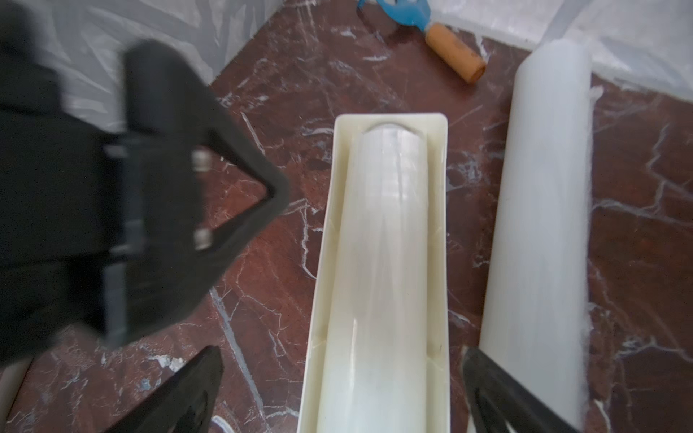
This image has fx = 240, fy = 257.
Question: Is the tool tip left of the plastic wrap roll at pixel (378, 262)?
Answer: yes

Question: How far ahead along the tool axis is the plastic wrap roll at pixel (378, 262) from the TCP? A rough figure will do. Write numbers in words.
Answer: six centimetres

